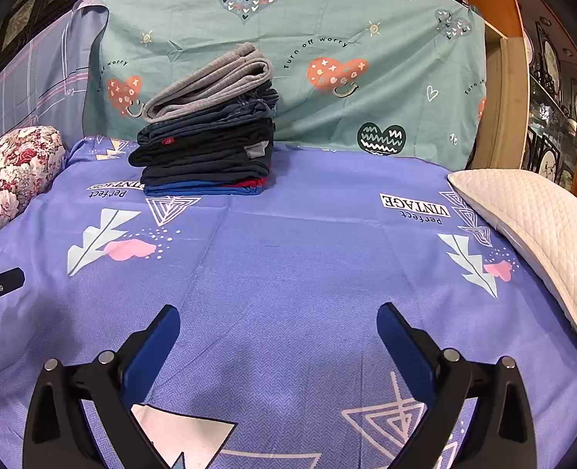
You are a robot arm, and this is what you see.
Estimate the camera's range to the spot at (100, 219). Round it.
32 centimeters.

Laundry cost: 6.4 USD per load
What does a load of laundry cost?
A load of laundry costs 6.4 USD.

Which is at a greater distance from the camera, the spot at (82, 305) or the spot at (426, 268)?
The spot at (426, 268).

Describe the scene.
A stack of clothes sits on a bed covered with a blue-purple patterned sheet, with a pale green heart-print cloth hanging behind it. A floral cushion is on the left and a cream quilted item is on the right. Two black gripper jaws with blue pads reach in from the bottom.

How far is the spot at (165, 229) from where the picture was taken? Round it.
32 centimeters.

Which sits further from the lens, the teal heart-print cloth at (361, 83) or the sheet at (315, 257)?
The teal heart-print cloth.

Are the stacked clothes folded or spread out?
Folded in a pile

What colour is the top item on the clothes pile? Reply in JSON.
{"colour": "grey"}

